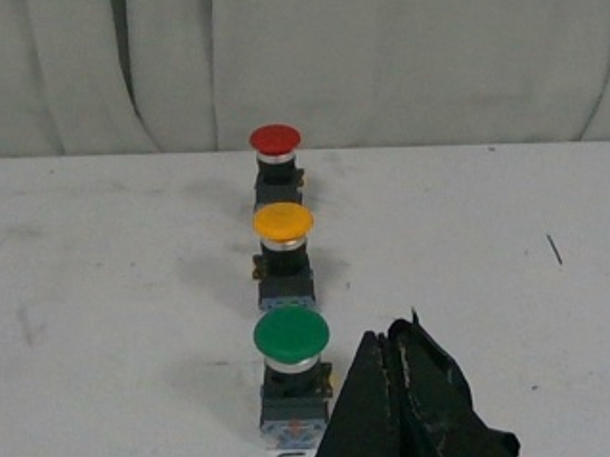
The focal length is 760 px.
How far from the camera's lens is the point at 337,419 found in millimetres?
82

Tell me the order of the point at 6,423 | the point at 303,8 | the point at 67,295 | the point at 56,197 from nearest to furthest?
the point at 6,423 → the point at 67,295 → the point at 303,8 → the point at 56,197

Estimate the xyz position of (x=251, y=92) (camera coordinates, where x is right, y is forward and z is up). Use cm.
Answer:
(-4.7, 65.8, 11.9)

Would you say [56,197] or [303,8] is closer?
[303,8]

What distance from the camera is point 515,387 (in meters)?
0.458

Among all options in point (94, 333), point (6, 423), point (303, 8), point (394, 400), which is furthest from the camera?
point (303, 8)

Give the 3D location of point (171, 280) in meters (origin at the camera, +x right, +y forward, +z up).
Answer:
(-0.096, 0.551, -0.037)

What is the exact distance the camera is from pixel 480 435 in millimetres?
80

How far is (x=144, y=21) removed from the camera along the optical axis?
1.996 feet

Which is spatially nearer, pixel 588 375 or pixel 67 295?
pixel 588 375

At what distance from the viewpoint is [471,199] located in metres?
0.627

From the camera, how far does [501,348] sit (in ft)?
1.593

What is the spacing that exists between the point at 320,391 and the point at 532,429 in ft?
0.411

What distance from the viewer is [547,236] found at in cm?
58.3

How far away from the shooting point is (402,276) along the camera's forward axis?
54.7 cm

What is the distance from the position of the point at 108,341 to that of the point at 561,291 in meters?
0.307

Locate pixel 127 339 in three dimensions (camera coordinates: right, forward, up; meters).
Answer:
(-0.116, 0.501, -0.072)

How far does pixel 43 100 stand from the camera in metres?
0.660

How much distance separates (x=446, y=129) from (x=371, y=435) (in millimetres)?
627

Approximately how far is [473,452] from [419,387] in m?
0.012

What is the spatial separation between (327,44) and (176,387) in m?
0.310

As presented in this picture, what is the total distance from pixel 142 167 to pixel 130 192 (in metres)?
0.042

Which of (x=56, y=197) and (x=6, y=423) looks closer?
(x=6, y=423)
